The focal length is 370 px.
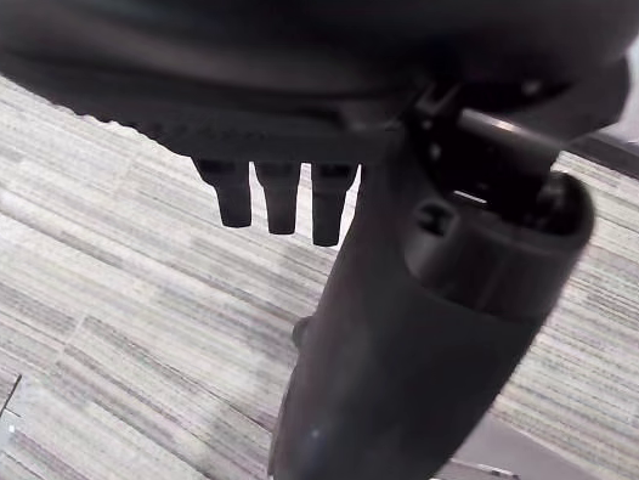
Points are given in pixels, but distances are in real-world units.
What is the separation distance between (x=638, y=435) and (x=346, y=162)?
0.773m

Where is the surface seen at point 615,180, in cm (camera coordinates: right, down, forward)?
(52.0, -10.4, 63.0)

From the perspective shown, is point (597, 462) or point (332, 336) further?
point (597, 462)

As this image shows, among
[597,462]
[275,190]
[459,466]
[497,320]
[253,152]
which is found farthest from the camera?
[597,462]

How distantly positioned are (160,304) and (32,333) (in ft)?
0.725

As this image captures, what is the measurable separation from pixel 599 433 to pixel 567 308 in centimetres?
20.3

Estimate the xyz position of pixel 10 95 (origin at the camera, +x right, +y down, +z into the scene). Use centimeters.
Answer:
(-58.0, -27.1, 70.6)

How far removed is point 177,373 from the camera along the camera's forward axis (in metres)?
0.591

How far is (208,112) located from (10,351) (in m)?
0.771

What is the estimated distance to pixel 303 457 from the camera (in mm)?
76

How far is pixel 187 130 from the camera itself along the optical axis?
0.067 meters

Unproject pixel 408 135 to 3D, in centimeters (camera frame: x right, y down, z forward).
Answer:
(1.4, -1.6, 5.6)

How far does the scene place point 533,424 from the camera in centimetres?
56.1

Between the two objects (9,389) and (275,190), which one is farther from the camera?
(9,389)

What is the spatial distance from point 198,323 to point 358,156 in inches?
23.57

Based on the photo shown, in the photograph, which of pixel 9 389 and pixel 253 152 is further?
pixel 9 389

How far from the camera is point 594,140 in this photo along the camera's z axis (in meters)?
0.612

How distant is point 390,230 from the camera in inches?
1.88

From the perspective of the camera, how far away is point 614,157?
61.7cm

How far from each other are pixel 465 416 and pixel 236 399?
0.595 metres

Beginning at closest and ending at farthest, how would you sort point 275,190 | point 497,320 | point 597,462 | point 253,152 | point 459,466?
point 497,320, point 253,152, point 275,190, point 459,466, point 597,462

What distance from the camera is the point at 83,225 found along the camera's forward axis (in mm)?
648

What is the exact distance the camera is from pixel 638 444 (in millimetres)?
548
